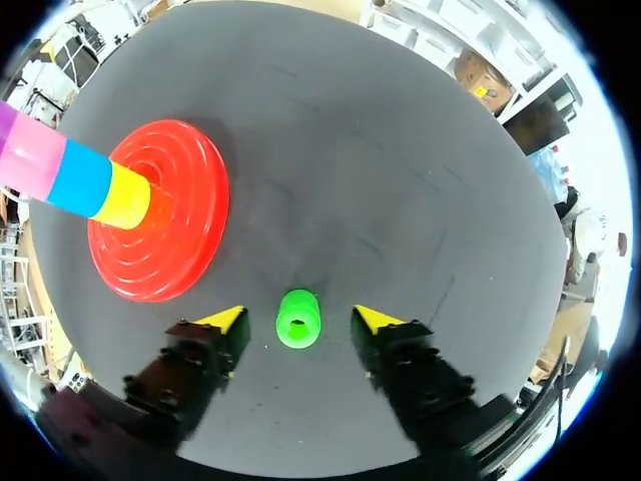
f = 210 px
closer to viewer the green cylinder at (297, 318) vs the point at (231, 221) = green cylinder at (297, 318)
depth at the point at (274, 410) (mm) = 142
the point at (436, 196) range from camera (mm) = 169
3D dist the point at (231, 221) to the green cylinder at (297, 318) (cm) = 9.4
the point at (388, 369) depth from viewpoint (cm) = 6.4
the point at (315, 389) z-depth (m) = 0.146
